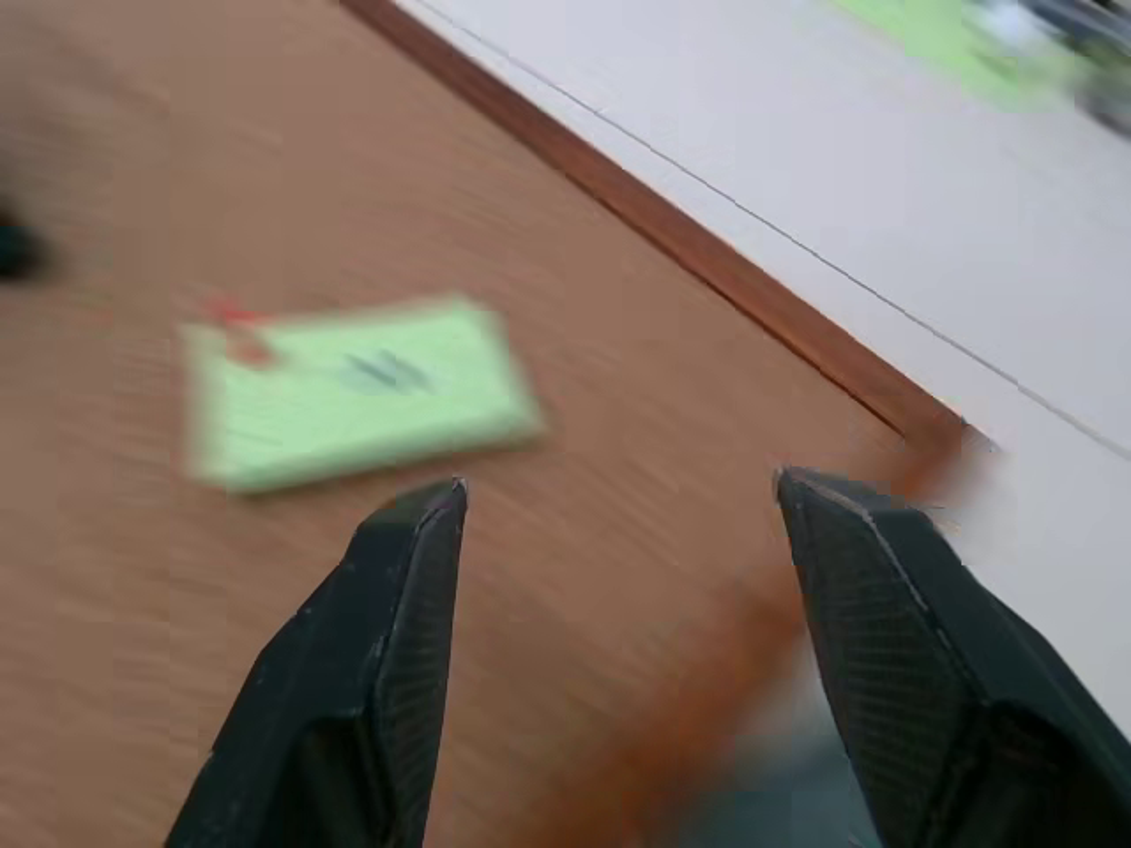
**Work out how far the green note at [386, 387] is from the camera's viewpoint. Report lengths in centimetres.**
The green note at [386, 387] sits about 18.0 centimetres away.

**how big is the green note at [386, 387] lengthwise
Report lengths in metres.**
It measures roughly 0.082 metres.

